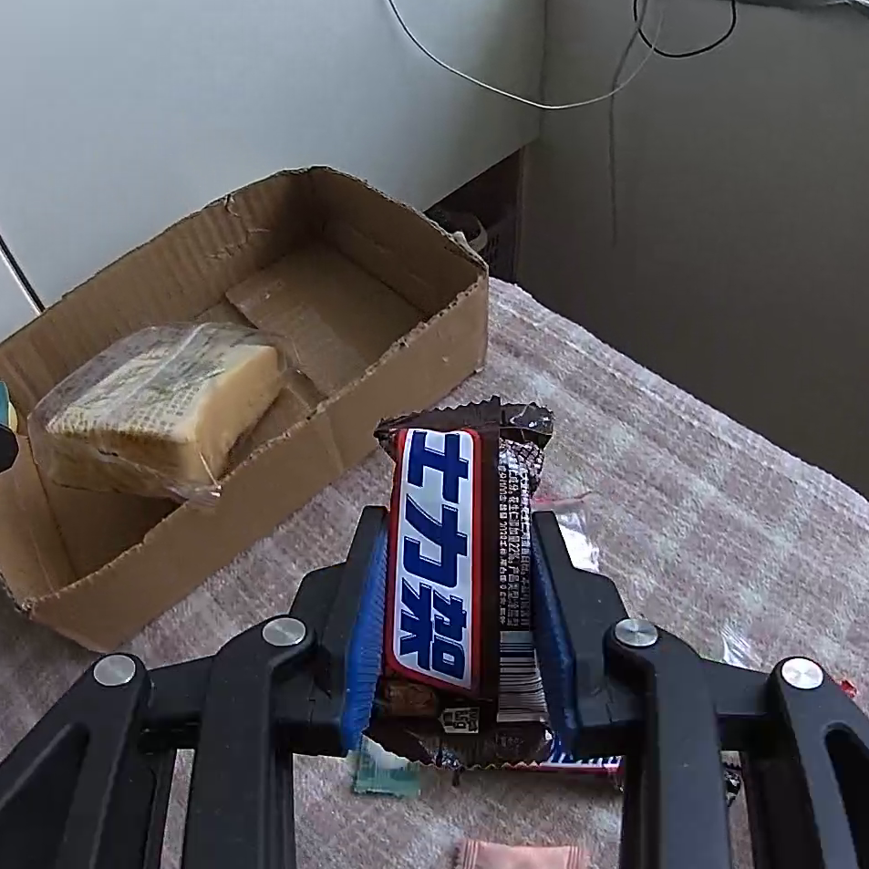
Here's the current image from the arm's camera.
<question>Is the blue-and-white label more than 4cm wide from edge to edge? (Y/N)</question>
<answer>N.</answer>
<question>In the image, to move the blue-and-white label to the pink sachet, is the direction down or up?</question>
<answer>Down.</answer>
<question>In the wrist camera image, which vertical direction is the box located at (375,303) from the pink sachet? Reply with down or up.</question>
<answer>Up.</answer>
